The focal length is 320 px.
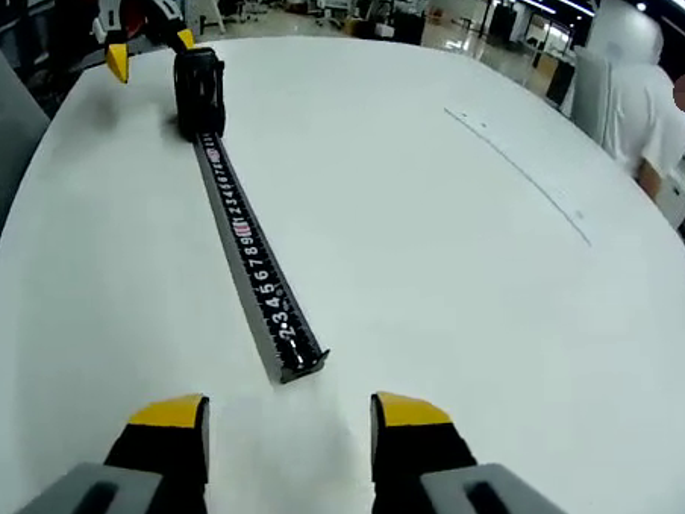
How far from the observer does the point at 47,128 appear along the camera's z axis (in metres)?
0.278

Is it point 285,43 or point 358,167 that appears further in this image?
point 285,43

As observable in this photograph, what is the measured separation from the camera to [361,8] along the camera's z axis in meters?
3.699

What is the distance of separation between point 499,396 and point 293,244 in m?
0.169

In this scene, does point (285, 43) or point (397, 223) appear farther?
point (285, 43)

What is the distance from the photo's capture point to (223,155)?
0.252 m

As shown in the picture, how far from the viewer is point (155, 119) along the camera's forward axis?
0.982 ft

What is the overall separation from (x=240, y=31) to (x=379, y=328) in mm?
4349

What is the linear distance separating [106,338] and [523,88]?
1.105m

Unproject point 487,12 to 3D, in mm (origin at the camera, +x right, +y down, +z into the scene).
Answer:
(2725, -4094, 3932)

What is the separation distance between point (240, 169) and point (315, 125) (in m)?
0.116

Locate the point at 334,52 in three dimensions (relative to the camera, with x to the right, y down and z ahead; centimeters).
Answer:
(-0.2, -41.8, 56.3)

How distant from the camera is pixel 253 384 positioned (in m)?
0.150

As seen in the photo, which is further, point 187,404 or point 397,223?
point 397,223

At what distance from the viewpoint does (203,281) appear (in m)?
0.182

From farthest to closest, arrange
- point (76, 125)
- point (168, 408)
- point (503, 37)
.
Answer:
point (503, 37) → point (76, 125) → point (168, 408)

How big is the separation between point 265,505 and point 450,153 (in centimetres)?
36.5

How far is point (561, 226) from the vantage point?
1.005 feet

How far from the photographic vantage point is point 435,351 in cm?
18.3

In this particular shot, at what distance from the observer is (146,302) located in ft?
0.536

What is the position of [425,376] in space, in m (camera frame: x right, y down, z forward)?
(0.049, 0.068, 0.171)

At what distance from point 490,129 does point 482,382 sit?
0.403 m

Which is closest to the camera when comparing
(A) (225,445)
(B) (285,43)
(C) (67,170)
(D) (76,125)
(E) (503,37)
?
(A) (225,445)
